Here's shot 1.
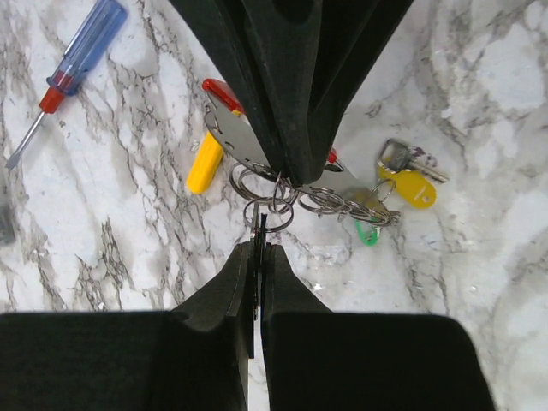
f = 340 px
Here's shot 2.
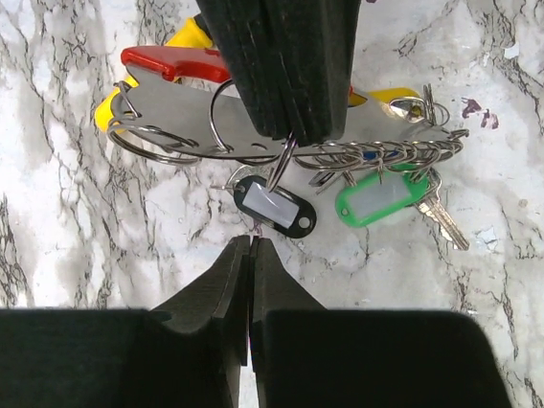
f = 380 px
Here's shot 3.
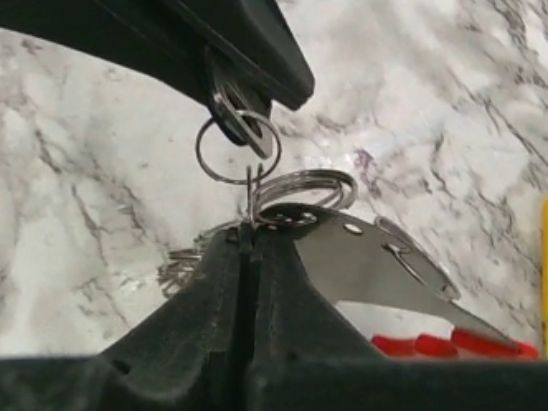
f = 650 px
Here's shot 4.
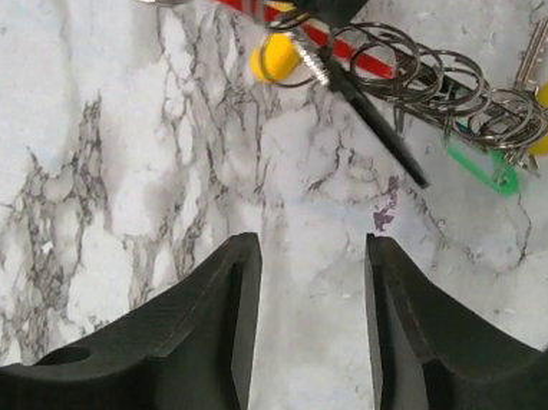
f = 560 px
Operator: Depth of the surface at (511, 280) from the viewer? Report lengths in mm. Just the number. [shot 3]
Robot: 269
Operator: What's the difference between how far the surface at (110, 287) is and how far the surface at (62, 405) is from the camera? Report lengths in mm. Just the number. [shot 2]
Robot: 200
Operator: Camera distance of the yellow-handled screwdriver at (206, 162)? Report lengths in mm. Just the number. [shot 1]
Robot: 278
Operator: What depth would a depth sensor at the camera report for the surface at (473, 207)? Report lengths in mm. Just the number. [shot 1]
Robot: 247
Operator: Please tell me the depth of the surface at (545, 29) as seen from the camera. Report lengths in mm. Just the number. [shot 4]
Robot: 215
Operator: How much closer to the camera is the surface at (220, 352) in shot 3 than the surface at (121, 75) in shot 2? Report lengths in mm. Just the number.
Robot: 146
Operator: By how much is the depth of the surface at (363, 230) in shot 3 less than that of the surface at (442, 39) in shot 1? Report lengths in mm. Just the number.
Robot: 82
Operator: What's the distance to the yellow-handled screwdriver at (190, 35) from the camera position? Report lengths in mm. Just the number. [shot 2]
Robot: 202
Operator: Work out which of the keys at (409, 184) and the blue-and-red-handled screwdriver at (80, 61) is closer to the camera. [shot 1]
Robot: keys
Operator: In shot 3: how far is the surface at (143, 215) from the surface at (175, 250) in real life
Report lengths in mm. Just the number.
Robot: 26
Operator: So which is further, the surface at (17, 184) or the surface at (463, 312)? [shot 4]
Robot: surface at (17, 184)
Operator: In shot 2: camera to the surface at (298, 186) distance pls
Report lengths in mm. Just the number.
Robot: 207
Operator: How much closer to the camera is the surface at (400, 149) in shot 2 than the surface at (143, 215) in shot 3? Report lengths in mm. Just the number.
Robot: 161
